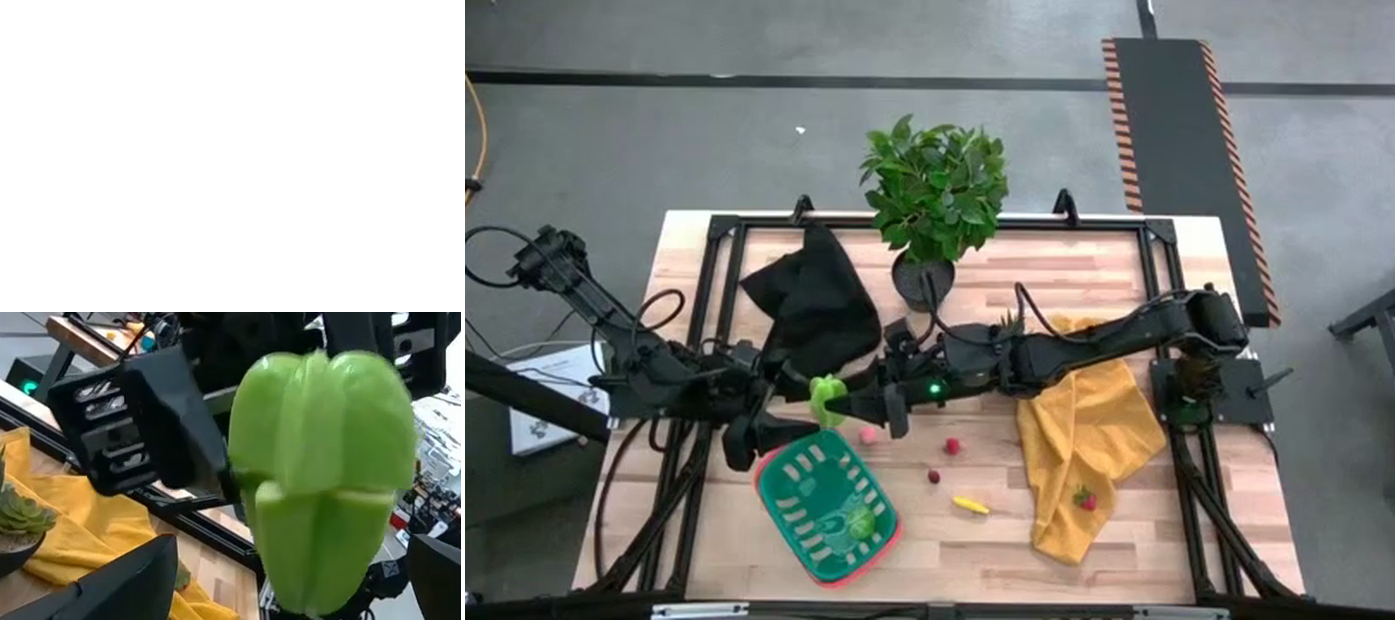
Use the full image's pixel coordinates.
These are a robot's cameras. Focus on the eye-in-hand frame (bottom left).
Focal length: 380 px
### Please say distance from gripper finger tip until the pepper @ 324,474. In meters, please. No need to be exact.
roughly 0.03 meters

